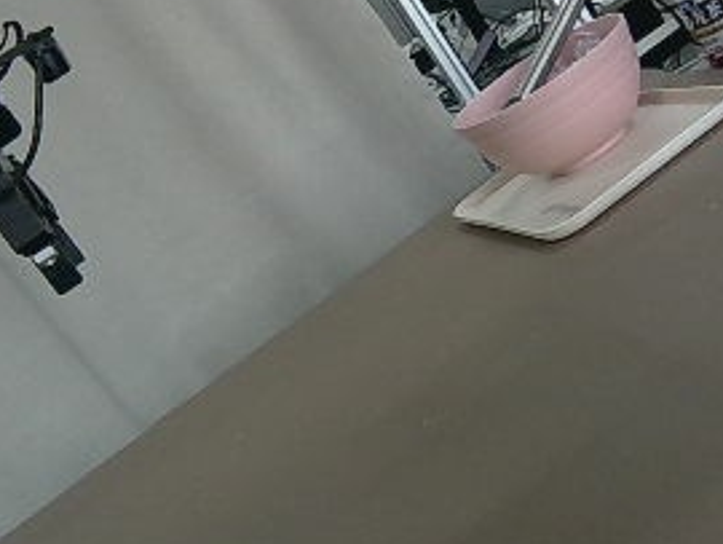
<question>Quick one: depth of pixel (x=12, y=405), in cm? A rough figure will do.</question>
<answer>190 cm</answer>
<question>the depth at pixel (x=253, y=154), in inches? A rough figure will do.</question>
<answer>76 in</answer>
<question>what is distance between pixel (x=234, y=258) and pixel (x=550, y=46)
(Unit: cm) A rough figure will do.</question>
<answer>81 cm</answer>
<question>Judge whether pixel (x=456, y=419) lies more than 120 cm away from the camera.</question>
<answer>no</answer>
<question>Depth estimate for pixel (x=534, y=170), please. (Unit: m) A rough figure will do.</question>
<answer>1.18 m</answer>
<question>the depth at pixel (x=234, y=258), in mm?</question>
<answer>1928 mm</answer>
